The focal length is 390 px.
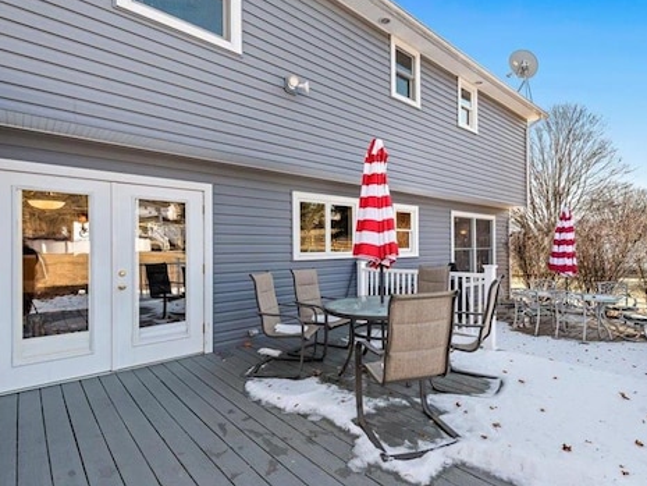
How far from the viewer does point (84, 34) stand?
13.2 ft

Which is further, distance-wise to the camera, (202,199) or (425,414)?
(202,199)

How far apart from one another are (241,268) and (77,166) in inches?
91.1

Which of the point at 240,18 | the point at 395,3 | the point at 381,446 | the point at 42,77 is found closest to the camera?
the point at 381,446

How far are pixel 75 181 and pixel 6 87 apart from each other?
3.33 feet

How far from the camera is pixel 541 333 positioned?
23.9 ft

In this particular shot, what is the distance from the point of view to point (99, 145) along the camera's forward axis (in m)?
4.50

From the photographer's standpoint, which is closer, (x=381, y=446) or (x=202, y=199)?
(x=381, y=446)

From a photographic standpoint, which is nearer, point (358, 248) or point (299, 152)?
point (358, 248)

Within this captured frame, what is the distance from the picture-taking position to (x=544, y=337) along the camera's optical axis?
6908mm

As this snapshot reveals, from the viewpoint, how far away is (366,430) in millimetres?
2866

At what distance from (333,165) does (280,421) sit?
13.7ft

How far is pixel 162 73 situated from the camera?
4.54 m

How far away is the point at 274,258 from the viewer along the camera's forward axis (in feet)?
20.3

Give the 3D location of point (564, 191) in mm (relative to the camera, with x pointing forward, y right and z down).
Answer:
(15989, 10490, -2227)

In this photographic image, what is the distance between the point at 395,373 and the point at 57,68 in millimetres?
4118

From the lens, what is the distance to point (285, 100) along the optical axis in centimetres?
568

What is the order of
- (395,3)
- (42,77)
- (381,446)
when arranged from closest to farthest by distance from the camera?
(381,446) < (42,77) < (395,3)

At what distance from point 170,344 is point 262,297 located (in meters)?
1.37

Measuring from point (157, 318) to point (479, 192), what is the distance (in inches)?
307

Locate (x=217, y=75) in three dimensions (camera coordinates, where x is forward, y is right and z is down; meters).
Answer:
(4.97, -1.29, -2.07)

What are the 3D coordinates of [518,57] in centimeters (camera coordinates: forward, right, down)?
(1036, 543, -512)

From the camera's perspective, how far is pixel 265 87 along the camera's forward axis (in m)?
5.44
